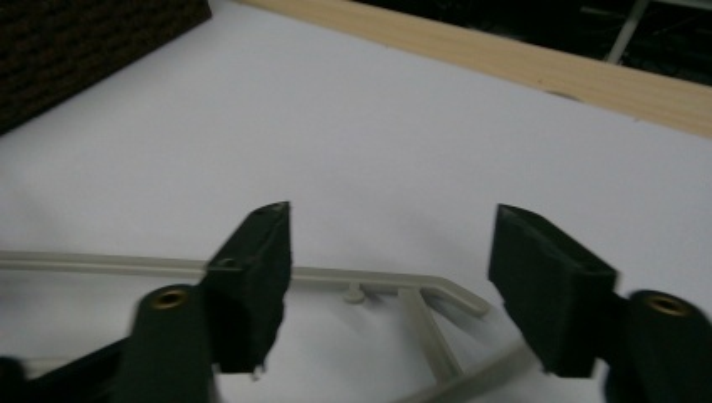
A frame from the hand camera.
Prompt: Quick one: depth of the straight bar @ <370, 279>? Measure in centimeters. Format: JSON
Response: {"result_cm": 18.1}

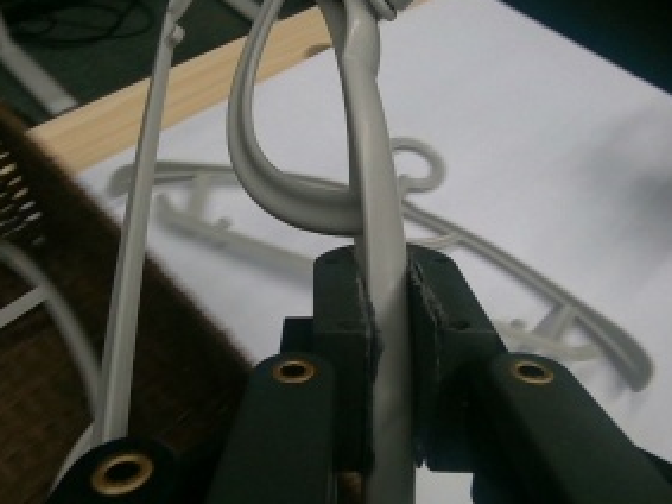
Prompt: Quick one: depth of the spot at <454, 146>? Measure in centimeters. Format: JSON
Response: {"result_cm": 50.2}

